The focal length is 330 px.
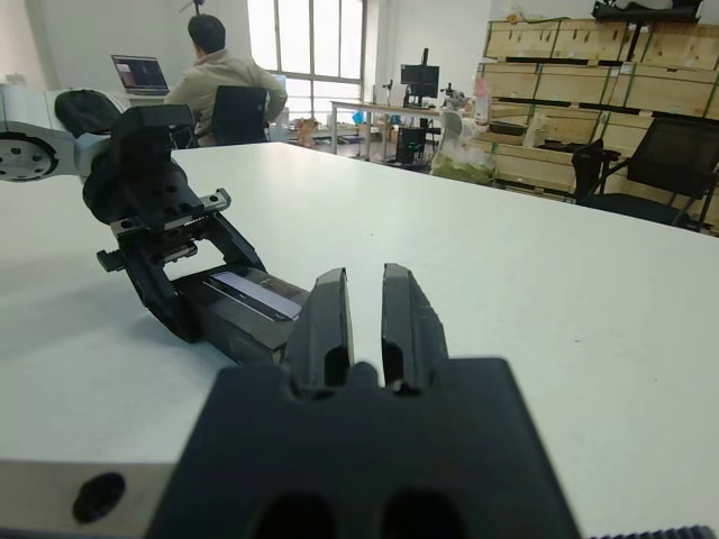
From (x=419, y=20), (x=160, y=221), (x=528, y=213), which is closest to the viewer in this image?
(x=160, y=221)

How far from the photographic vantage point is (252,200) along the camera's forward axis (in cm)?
47.7

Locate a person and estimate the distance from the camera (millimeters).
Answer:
(218, 72), 1775 millimeters

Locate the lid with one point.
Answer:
[254,299]

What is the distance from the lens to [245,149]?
80.0 cm

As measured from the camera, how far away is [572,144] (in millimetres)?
2406

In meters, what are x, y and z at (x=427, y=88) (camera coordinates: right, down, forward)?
(0.566, -2.014, 3.352)

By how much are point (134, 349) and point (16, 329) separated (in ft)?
0.29

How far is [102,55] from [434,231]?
354.5cm

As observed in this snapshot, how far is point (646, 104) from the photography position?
207.9cm

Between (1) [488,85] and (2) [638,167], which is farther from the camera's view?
(1) [488,85]

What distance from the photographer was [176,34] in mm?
2839

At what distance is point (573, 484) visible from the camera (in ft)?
0.49

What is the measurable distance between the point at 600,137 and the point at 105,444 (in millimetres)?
2947

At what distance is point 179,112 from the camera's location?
0.691 feet

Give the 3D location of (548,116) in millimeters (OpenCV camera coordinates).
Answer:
(1326, -1284, 2480)

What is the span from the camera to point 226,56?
1782 millimetres

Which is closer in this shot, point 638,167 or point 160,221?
point 160,221

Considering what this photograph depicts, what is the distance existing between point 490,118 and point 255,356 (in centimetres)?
310.4
